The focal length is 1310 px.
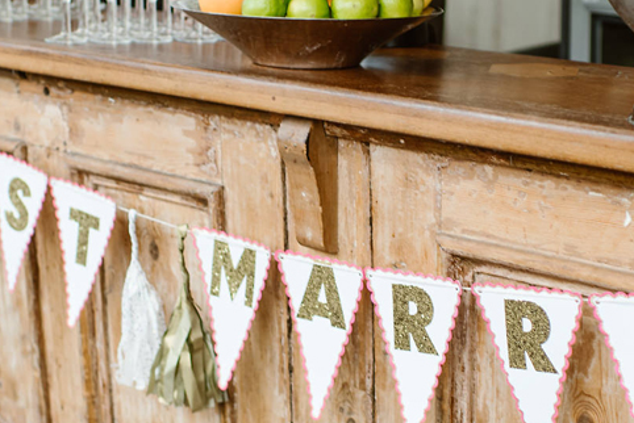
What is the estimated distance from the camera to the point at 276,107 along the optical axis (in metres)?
1.62

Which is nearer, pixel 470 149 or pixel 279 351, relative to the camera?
pixel 470 149

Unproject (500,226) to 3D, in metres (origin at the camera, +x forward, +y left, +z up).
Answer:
(1.50, -0.21, -0.02)

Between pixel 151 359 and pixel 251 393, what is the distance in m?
0.15

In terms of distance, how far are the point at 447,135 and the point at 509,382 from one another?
0.29m

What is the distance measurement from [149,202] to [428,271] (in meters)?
0.50

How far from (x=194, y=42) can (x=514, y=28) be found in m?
3.53

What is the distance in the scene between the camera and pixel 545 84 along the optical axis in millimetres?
1618

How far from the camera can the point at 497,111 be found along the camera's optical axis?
1439 mm

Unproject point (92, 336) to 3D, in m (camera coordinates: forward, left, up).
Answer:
(2.06, 0.36, -0.20)

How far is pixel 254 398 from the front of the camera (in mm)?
1830

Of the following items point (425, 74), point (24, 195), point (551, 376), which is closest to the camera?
point (551, 376)

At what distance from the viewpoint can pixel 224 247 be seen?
170 centimetres

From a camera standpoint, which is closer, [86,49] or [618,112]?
[618,112]

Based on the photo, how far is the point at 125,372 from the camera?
1853 mm

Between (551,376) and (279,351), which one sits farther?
(279,351)

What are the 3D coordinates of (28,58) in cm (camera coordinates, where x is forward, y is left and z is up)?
(194, 43, 23)

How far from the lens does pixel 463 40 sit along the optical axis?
5454 mm

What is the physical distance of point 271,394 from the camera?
180 cm

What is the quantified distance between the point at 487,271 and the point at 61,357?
0.88m

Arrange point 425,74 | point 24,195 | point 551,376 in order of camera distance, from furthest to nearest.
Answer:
1. point 24,195
2. point 425,74
3. point 551,376

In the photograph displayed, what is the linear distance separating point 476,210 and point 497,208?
0.10 feet

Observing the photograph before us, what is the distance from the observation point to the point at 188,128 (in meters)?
1.81
